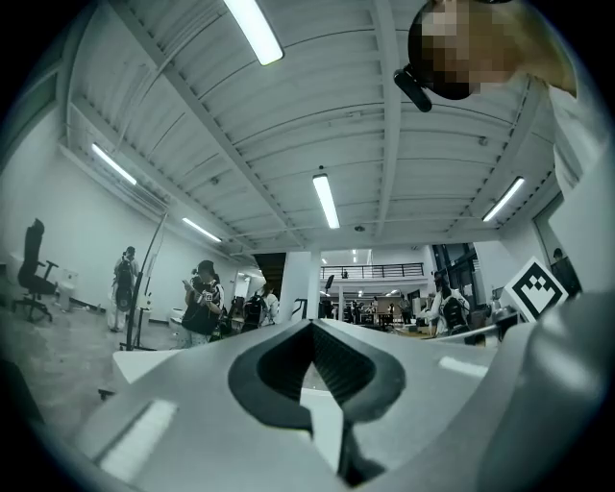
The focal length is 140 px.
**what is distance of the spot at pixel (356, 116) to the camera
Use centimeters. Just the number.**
112.0

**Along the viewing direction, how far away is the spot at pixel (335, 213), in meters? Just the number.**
2.187

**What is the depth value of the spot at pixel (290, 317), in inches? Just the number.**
140.1

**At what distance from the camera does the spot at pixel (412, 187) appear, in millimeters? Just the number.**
1859

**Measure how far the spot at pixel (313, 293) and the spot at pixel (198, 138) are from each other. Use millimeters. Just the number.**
3438

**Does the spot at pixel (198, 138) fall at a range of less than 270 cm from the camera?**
yes

